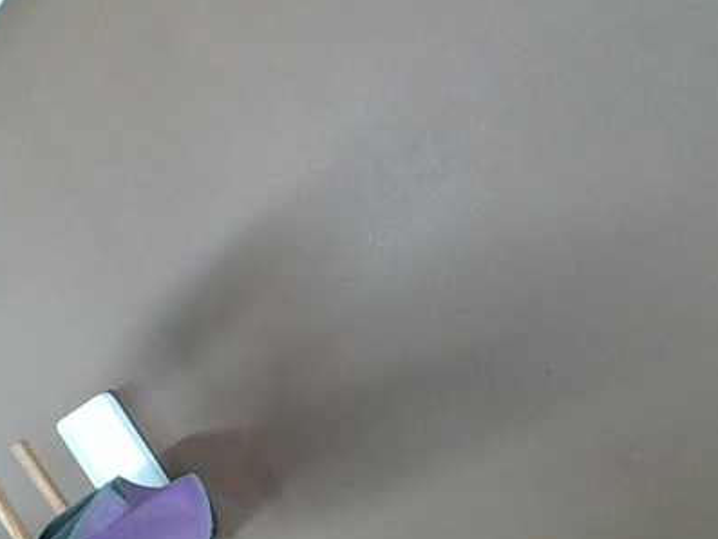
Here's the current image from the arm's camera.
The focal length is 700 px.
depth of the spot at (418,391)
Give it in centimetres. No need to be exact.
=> Estimated at 55 cm.
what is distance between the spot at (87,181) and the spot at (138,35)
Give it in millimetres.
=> It's about 148 mm.
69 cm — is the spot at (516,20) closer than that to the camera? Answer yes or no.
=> Yes.
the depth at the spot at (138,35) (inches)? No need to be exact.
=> I'd estimate 22 in.
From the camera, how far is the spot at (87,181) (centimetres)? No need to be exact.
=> That's 64 cm.
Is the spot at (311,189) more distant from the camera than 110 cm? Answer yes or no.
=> No.
